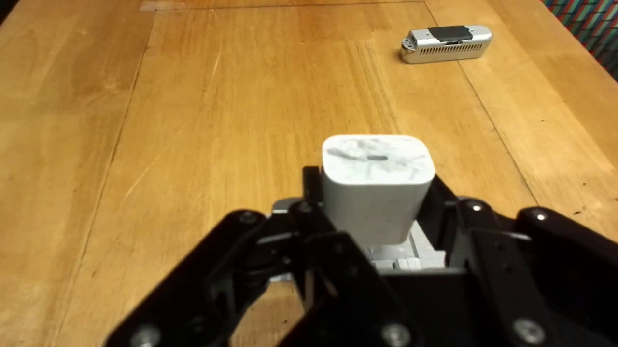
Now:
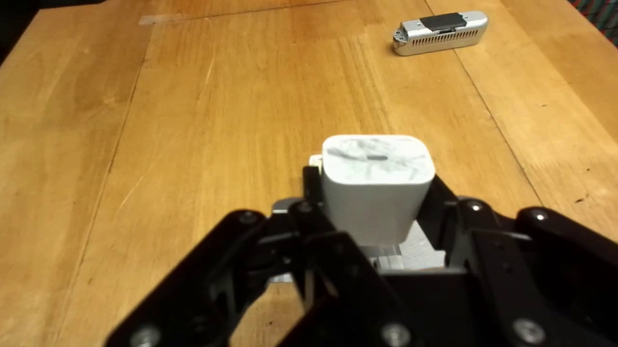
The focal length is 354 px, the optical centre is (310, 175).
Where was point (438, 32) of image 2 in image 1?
[446, 42]
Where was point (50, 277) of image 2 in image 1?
[50, 268]
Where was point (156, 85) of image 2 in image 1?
[160, 74]
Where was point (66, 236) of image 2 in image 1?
[66, 225]
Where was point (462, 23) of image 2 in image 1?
[468, 36]
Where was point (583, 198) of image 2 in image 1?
[580, 211]
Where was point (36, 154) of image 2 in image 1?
[31, 137]
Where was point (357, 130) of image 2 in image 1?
[366, 133]
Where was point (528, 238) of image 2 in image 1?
on the gripper
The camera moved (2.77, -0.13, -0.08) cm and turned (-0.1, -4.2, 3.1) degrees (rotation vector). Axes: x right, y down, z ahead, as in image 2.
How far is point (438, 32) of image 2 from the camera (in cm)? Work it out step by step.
In image 1: (446, 42)
Lens distortion: small
Without the rotation = (446, 42) rotated by (0.1, 4.2, -3.1) degrees = (469, 29)
Shift in x = 469 - 438 = 31 px
Pixels from centre = 469 - 310 = 159 px
Depth = (focal length × move right - pixels from centre × move ahead) / shift = (354 × 2.77 - 159 × (-0.08)) / 31 = (980.58 - (-12.72)) / 31 = 993.3 / 31 = 32.0 cm
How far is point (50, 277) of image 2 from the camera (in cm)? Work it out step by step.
In image 1: (50, 268)
Lens distortion: small
Without the rotation = (50, 268) rotated by (0.1, 4.2, -3.1) degrees = (93, 275)
Shift in x = 93 - 50 = 43 px
Pixels from centre = 93 - 310 = -217 px
Depth = (focal length × move right - pixels from centre × move ahead) / shift = (354 × 2.77 - (-217) × (-0.08)) / 43 = (980.58 - 17.36) / 43 = 963.22 / 43 = 22.4 cm
